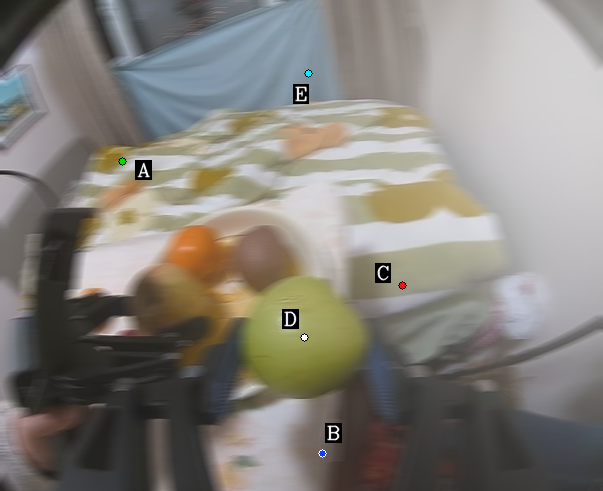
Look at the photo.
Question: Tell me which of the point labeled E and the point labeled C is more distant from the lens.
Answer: the point labeled E

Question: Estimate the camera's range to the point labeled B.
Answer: 11.9 cm

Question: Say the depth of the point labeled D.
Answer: 8.0 cm

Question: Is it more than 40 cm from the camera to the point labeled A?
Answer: yes

